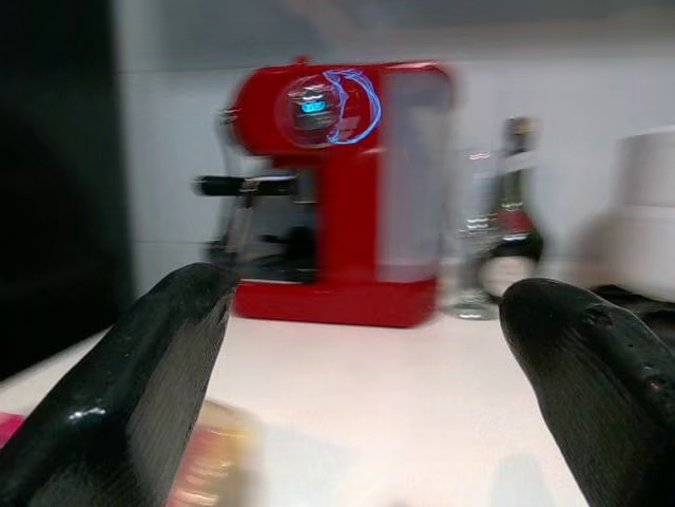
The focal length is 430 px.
Is the surface at x=233, y=188 nearer the camera than the surface at x=670, y=173, or is it the reverse?
The surface at x=670, y=173.
Looking at this photo, would you say the surface at x=286, y=477 is nearer to the camera than the surface at x=430, y=68? (Y/N)
Y.
Between the surface at x=107, y=400 and the surface at x=143, y=198, which is at greater depth?
The surface at x=143, y=198.
The surface at x=670, y=173 is how far from the surface at x=107, y=400, in centimeters? Round it.
52 centimeters.
